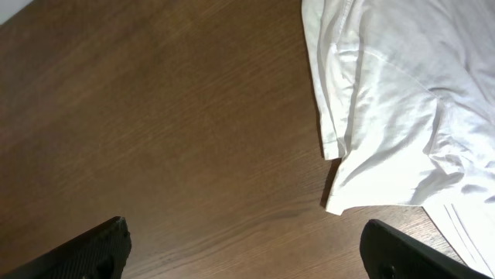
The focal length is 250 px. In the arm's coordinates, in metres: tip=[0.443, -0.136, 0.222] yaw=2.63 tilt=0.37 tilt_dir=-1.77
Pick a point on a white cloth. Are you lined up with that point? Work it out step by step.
White cloth: pixel (403, 53)
Going straight down, the gripper lands at: (267, 151)
Gap right in the image ~ 0.153 m
Gap up in the image ~ 0.118 m
Image right, in the arm's axes = (cos(yaw), sin(yaw)) = (cos(2.63), sin(2.63)) = (-0.872, 0.490)
Image up, in the arm's axes = (-sin(yaw), cos(yaw)) = (-0.490, -0.872)
Move = gap right * image right + gap up * image up = 0.153 * (-0.872, 0.490) + 0.118 * (-0.490, -0.872) = (-0.191, -0.028) m
Target = tip + move = (0.443, -0.136) + (-0.191, -0.028) = (0.252, -0.164) m
Length of the move = sqrt((-0.191)**2 + (-0.028)**2) = 0.193 m
Lined up (within 0.02 m)? 0.193 >= 0.02, so no
